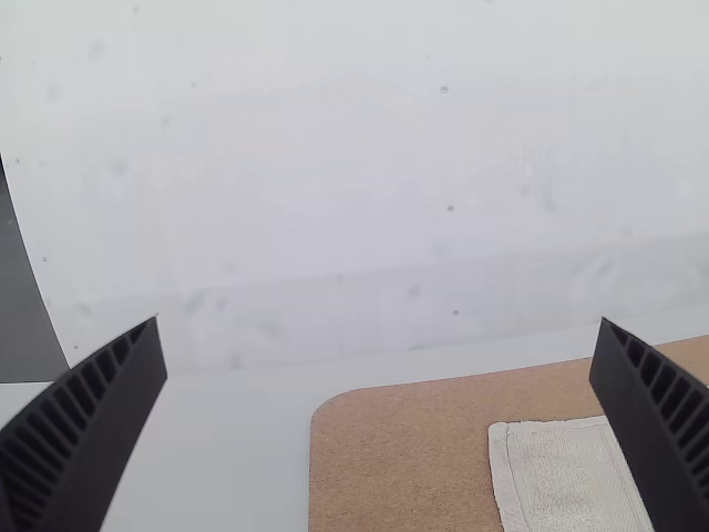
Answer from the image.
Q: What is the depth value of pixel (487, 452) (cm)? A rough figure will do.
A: 39
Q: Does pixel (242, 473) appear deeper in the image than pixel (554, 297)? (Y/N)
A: N
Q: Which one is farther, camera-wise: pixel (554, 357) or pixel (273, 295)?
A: pixel (273, 295)
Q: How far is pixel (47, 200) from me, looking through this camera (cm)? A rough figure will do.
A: 69
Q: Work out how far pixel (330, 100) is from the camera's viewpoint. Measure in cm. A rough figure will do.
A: 66
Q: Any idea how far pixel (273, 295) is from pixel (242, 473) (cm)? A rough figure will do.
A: 40
